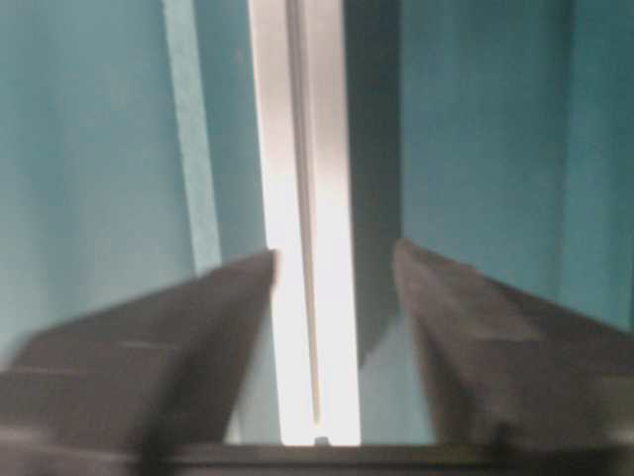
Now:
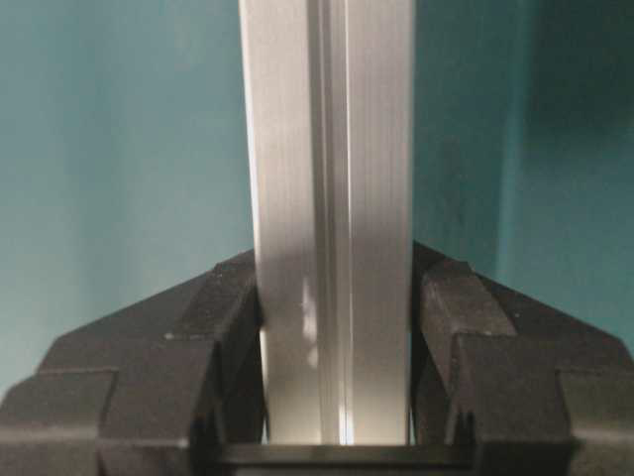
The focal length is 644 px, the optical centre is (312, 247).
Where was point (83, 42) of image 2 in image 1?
[27, 79]
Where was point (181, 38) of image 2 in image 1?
[106, 72]
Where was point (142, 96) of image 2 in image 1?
[77, 120]
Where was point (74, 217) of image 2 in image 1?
[28, 220]
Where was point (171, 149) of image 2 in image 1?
[104, 161]
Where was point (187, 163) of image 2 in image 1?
[117, 172]
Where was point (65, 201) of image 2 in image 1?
[20, 207]
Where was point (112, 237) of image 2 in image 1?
[60, 235]
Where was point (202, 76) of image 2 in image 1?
[124, 102]
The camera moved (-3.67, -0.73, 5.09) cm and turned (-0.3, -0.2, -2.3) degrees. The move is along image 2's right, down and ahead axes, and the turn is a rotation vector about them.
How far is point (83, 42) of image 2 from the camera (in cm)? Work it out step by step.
Match in image 1: (27, 79)
Lens distortion: small
Corrected for the turn = (27, 79) rotated by (0.3, 0.2, 2.3) degrees = (36, 64)
Parallax in x = 36 − 83 = -47 px
Pixels from centre = 36 − 312 = -276 px
Depth = (focal length × move right − pixels from centre × move ahead) ÷ parallax = (644 × (-3.67) − (-276) × 5.09) ÷ (-47) = (-2363.48 − (-1404.84)) ÷ (-47) = -958.64 ÷ (-47) = 20.4 cm
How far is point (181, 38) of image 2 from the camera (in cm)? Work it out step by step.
Match in image 1: (106, 72)
Lens distortion: small
Corrected for the turn = (106, 72) rotated by (0.3, 0.2, 2.3) degrees = (115, 60)
Parallax in x = 115 − 181 = -66 px
Pixels from centre = 115 − 312 = -197 px
Depth = (focal length × move right − pixels from centre × move ahead) ÷ parallax = (644 × (-3.67) − (-197) × 5.09) ÷ (-66) = (-2363.48 − (-1002.73)) ÷ (-66) = -1360.75 ÷ (-66) = 20.6 cm
